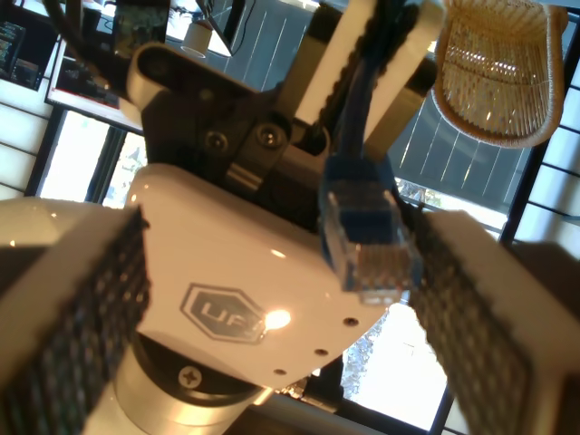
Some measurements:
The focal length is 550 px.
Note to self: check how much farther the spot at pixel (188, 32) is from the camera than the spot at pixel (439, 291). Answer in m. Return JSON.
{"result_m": 1.71}
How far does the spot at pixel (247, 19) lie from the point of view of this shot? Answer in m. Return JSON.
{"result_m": 2.28}
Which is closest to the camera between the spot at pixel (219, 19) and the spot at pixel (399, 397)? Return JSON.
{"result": "spot at pixel (219, 19)"}
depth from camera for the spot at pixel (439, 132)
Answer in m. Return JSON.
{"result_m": 2.80}
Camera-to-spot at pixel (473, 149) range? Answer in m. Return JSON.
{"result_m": 2.72}
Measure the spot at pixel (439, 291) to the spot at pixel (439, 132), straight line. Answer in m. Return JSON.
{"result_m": 2.84}
